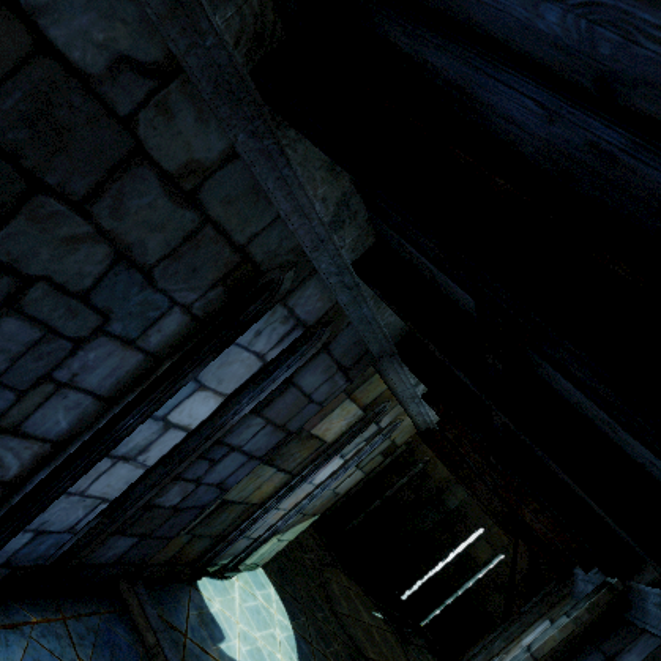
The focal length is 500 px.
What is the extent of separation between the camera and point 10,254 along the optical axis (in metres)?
2.43

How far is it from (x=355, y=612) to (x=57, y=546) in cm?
898

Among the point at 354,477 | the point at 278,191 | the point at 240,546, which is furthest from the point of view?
the point at 354,477

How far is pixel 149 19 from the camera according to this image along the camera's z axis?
2177mm

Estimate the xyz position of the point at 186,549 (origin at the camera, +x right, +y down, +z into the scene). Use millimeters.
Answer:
(-1826, 2790, 6156)

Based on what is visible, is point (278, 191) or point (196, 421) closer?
point (278, 191)

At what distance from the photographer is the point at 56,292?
8.85ft

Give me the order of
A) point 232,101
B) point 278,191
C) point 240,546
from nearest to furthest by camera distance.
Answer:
point 232,101 < point 278,191 < point 240,546

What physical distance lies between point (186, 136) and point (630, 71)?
6.75 ft

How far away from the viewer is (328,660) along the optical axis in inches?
330

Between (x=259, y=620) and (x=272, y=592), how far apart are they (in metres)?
1.10

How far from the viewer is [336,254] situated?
3835 millimetres

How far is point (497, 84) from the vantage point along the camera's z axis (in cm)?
149

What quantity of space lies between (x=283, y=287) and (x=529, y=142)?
8.11 feet

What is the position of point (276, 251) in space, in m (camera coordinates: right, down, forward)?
(-0.38, -0.53, 3.55)

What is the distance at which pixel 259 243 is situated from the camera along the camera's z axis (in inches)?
134

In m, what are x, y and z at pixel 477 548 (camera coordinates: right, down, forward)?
(4.52, 6.79, 15.24)

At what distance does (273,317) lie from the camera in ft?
13.2

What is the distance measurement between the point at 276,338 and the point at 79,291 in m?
1.75

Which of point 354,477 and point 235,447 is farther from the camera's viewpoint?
point 354,477

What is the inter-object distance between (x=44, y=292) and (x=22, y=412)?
0.93 meters

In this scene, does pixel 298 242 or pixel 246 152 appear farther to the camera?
pixel 298 242

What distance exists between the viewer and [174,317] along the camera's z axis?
337 centimetres
